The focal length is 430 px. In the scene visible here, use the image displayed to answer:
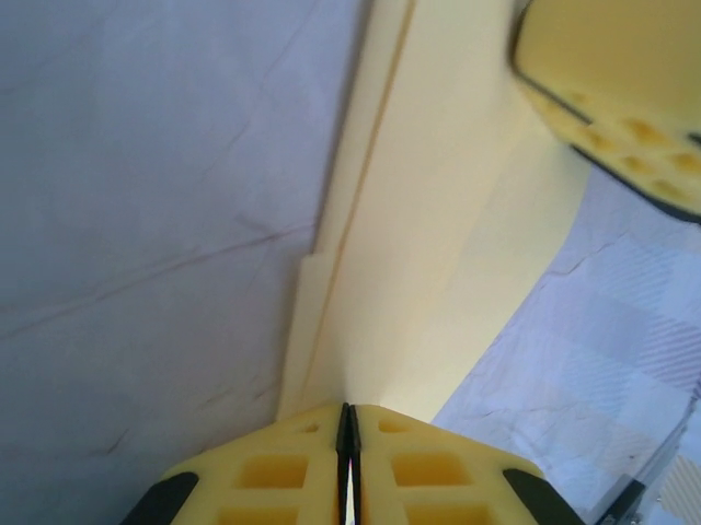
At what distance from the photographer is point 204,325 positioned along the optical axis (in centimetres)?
6.6

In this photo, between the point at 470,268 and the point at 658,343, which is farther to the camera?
the point at 658,343

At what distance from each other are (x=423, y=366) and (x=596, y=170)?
0.294 feet

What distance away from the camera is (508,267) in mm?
121

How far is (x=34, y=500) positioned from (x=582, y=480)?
0.988 ft

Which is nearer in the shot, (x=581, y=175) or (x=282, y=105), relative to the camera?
(x=282, y=105)

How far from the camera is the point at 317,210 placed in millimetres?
73

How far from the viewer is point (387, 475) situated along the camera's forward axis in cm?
6.1

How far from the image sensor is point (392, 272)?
0.090 meters

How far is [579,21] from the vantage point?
0.079m

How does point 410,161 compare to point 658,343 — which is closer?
point 410,161

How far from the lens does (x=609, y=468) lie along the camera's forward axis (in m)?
0.313

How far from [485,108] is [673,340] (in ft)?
1.066

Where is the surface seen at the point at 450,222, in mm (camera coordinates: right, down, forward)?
(24, -9, 97)

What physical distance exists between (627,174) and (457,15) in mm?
65

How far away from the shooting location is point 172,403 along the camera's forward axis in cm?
6.6

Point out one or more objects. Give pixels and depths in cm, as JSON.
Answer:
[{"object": "paper", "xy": [438, 219], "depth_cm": 9.4}]

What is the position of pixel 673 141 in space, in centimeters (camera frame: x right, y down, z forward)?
(6.2, -2.3, 8.0)
